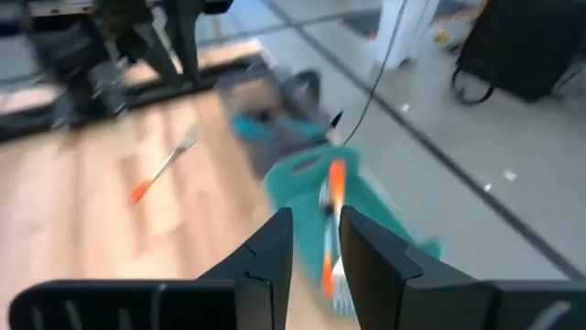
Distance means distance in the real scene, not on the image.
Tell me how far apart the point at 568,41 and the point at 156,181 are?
2.245 m

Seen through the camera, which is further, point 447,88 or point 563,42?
point 447,88

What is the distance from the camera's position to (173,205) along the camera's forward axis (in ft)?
1.465

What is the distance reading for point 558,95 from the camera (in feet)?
6.688

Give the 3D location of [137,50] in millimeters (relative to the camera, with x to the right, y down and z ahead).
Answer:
(-131, -98, 252)

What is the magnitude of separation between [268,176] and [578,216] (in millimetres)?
1761

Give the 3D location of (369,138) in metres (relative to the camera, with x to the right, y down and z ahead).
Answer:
(0.465, -0.159, 1.757)

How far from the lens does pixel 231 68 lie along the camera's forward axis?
681mm

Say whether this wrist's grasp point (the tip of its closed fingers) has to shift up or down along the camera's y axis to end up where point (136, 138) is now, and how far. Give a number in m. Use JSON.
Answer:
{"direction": "up", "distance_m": 0.068}

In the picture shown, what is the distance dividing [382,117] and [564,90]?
54.03 inches

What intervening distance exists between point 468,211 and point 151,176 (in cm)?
144.8

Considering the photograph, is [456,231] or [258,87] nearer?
[258,87]

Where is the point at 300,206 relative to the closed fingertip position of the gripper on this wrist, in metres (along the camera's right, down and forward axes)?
(0.004, 0.042, 0.332)

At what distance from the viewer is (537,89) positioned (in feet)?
6.188

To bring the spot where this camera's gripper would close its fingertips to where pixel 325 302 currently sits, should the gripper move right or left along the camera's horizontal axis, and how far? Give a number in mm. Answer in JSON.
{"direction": "right", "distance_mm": 31}

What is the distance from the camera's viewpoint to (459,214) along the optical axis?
55.51 inches

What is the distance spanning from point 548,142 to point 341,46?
5.250 ft

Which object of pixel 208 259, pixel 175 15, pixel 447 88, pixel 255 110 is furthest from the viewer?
pixel 447 88

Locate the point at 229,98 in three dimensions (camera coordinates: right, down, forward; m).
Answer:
(-0.119, -0.129, 0.573)

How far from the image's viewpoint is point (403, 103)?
198.9cm

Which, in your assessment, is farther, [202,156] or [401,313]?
[202,156]

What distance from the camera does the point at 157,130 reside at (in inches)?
22.03

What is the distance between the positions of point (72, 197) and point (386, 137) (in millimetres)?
1613

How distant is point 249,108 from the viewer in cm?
59.6

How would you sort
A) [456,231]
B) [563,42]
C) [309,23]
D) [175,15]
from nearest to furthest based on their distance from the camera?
[175,15]
[456,231]
[563,42]
[309,23]

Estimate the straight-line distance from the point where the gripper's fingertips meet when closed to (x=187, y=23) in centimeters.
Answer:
23.7

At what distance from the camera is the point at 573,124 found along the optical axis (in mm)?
1847
